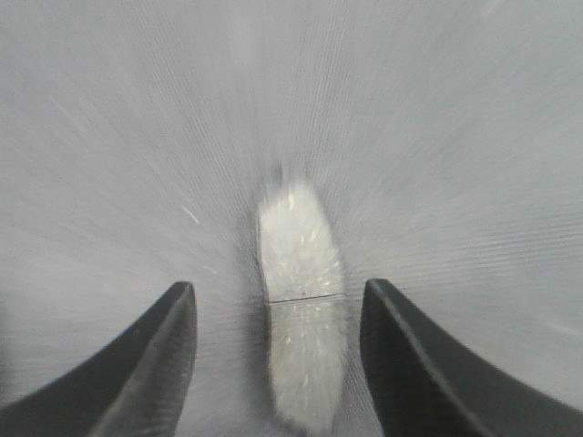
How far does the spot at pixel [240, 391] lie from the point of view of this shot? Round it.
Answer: 8 in
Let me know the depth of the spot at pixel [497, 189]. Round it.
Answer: 9 in
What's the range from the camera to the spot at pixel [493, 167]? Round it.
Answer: 9 in
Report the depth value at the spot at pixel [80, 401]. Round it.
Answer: 3 in
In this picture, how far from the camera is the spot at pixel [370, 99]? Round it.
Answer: 9 in
